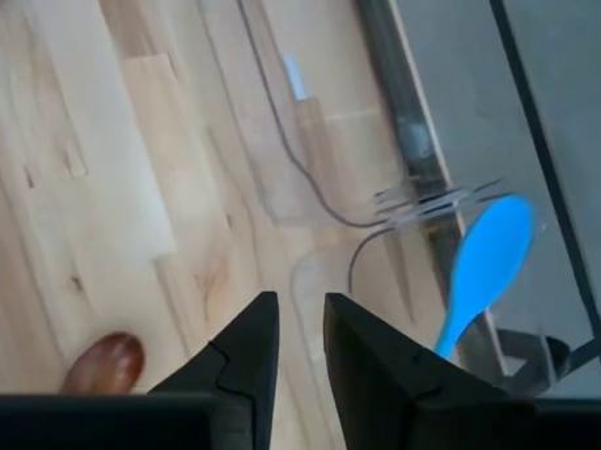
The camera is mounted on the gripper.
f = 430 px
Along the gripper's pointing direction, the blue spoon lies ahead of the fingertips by 18.4 centimeters.
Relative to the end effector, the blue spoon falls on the right.
